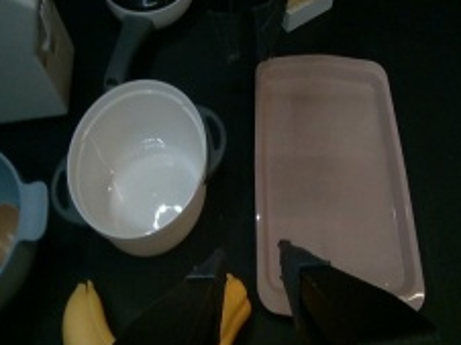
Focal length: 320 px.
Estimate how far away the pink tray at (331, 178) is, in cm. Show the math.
Physical size: about 15.3 cm
Edges: (256, 185), (405, 181)
Size in pixels = sqrt((405 - 256)^2 + (185 - 181)^2) = 149 px
Depth = focal length * physical size / size in pixels = 320 * 15.3 / 149 = 32.9 cm
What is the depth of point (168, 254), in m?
0.303
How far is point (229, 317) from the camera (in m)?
0.251
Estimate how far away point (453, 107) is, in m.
0.368
